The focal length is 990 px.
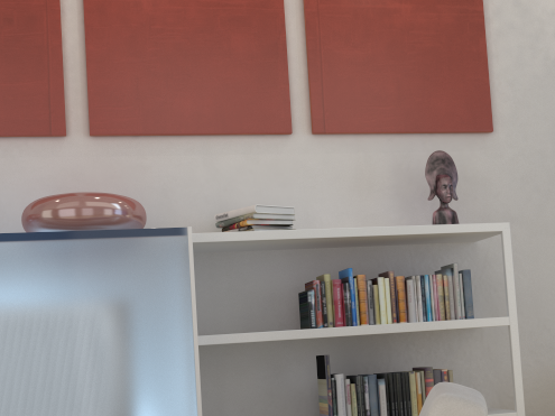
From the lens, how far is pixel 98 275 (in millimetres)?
4214

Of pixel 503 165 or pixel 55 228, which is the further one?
pixel 503 165

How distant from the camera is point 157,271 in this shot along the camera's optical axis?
4262 millimetres

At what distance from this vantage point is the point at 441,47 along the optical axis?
17.6ft

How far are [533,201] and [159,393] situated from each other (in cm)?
238

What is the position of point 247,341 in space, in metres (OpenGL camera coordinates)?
(-0.14, -0.61, -4.51)

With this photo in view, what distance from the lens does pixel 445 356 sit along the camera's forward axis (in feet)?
16.9

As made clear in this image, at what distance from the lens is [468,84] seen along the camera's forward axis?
5.36 meters

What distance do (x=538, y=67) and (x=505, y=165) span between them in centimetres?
60

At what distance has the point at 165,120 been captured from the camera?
503 centimetres

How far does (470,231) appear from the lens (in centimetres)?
479

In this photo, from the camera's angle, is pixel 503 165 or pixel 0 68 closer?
pixel 0 68

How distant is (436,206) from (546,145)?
748mm

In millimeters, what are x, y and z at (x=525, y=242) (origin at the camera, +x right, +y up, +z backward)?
(1348, -187, -5325)

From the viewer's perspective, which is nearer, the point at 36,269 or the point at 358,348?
the point at 36,269

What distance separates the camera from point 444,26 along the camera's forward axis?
17.7ft

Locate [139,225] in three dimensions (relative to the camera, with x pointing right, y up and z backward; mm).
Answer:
(-615, -83, -4528)

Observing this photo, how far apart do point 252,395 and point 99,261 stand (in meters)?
1.17

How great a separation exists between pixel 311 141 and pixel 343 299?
940mm

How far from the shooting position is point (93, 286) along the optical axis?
4.20 metres

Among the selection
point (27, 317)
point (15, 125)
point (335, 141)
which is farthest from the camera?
point (335, 141)

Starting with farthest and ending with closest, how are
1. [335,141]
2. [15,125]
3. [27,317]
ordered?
[335,141], [15,125], [27,317]

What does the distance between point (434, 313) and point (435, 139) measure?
1045mm
